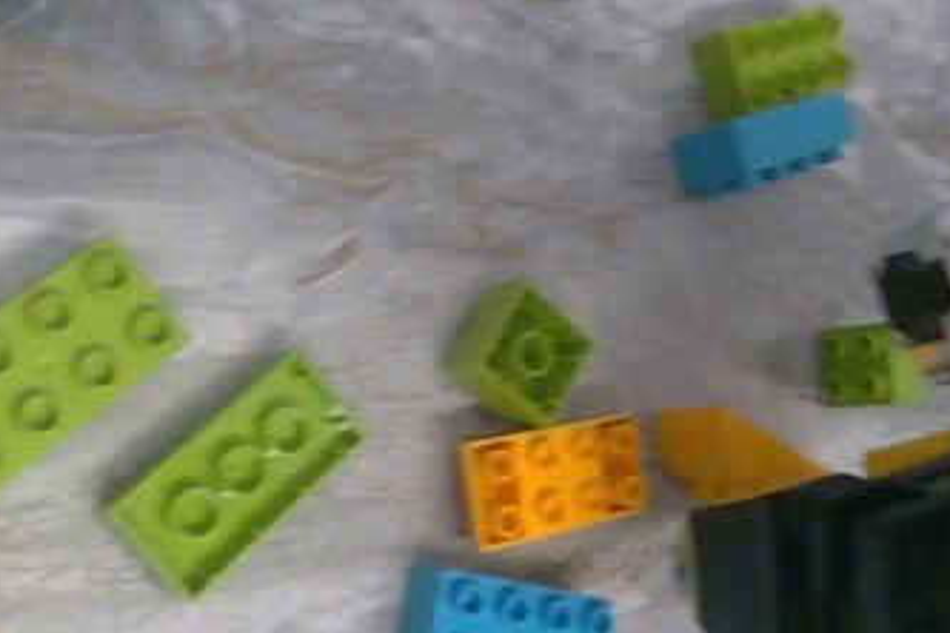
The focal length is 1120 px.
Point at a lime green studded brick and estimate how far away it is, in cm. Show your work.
Pixel: (768, 64)
Opposite edges: (761, 20), (784, 102)
Size in the image = √((784 − 761)² + (102 − 20)²) = 85 px
Actual size ≈ 3.1 cm
Distance = focal length × actual size ÷ size in the image = 1120 × 3.1 ÷ 85 = 40.8 cm
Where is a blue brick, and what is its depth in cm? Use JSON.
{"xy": [477, 628], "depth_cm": 31.6}
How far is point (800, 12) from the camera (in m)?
0.448
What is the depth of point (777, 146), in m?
0.386
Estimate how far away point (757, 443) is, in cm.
36.3
